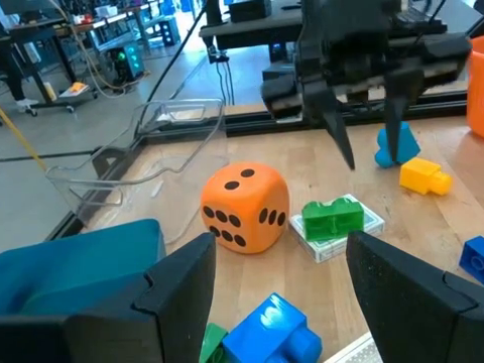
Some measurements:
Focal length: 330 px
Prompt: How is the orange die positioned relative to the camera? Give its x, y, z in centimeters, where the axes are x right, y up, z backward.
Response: -0.4, -1.2, -34.5

